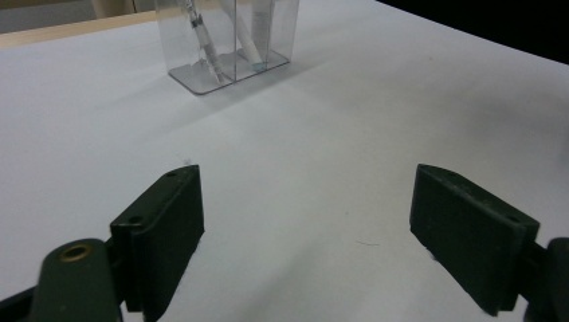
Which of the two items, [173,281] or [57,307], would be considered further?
[173,281]

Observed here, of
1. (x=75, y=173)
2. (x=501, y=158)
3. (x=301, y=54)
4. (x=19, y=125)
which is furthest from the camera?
(x=301, y=54)

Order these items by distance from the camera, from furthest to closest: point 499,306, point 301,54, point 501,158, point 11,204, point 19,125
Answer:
point 301,54
point 501,158
point 19,125
point 11,204
point 499,306

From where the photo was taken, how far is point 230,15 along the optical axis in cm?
23.9

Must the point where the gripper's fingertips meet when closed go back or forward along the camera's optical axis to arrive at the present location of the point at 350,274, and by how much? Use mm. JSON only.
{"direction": "forward", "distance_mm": 47}

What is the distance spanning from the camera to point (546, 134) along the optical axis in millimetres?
284

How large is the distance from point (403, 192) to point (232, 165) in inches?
4.89

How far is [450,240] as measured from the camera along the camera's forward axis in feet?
0.267

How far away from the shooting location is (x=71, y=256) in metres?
0.061

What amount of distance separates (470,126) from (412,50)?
0.560 feet

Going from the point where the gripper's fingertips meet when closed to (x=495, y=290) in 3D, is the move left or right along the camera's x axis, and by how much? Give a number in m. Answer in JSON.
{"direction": "right", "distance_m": 0.041}

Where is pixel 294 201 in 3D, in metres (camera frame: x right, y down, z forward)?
(0.007, 0.027, 0.193)

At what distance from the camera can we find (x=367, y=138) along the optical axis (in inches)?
9.80

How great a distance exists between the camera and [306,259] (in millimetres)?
164

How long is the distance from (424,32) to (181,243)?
1.651 ft

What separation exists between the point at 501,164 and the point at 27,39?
533 millimetres

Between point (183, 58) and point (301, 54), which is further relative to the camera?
point (301, 54)

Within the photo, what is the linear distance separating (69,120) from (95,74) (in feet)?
0.240

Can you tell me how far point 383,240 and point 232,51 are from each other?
202mm

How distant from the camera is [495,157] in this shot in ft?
0.817

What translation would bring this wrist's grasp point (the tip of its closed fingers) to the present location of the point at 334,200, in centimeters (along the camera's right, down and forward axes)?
(2.4, 1.9, 8.4)

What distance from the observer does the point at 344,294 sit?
15.2 centimetres

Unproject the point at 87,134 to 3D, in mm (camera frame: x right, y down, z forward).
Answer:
(-149, -20, 219)

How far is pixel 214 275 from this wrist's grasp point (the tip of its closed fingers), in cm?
8.0

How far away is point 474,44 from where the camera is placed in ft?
1.443

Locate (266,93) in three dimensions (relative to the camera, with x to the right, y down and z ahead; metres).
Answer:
(-0.018, -0.067, 0.285)

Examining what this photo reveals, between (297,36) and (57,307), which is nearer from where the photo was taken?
(57,307)
